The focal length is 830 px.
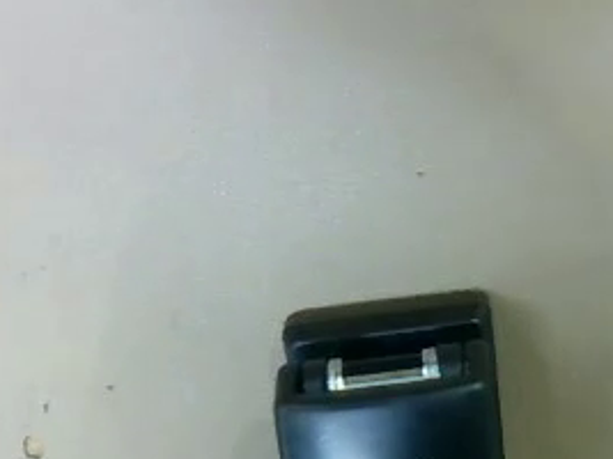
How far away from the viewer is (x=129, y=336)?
0.448ft

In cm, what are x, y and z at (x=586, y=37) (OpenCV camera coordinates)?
(4.1, -3.0, 11.7)

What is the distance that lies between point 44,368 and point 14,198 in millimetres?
30

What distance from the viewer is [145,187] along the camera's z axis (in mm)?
130

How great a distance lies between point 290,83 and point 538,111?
3.7 centimetres

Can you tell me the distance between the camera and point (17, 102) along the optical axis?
12.9 centimetres

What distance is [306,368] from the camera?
0.380 ft

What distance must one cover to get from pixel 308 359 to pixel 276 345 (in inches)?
0.65

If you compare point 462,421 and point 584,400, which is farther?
point 584,400

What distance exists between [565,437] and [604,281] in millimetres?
28

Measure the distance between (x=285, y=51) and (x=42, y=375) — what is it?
2.73 inches

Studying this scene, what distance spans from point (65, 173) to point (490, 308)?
7.1 centimetres

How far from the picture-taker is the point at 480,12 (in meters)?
0.118

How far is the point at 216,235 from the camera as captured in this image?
131mm

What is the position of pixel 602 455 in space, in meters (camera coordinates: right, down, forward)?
(0.051, 0.038, 0.132)

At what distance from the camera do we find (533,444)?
133 mm

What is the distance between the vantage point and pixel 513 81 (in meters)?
0.120

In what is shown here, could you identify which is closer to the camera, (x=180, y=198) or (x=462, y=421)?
(x=462, y=421)

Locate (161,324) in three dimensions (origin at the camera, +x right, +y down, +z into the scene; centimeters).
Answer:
(-2.4, 1.5, 13.5)

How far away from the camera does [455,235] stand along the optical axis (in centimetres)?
12.6
